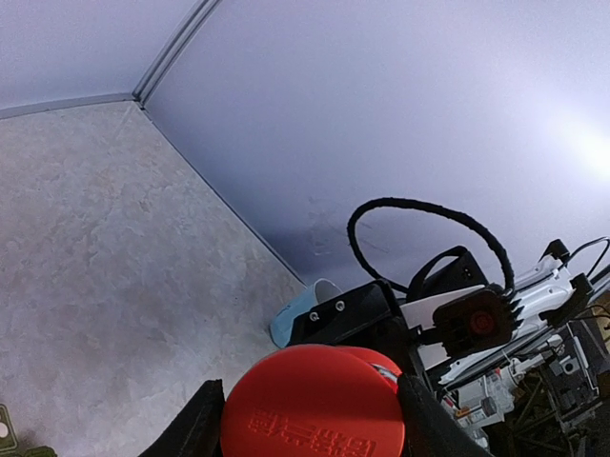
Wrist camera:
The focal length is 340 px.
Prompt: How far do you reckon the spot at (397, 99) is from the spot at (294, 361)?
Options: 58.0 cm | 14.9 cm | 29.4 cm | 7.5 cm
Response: 58.0 cm

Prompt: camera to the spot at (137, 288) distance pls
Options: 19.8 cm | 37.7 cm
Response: 37.7 cm

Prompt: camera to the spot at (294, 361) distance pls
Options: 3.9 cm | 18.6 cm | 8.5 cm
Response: 8.5 cm

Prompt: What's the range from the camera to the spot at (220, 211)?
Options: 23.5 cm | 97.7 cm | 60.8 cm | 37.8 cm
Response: 60.8 cm

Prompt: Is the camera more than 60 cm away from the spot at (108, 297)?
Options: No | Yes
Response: No

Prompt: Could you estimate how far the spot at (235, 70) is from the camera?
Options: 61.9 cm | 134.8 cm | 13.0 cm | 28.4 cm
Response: 61.9 cm

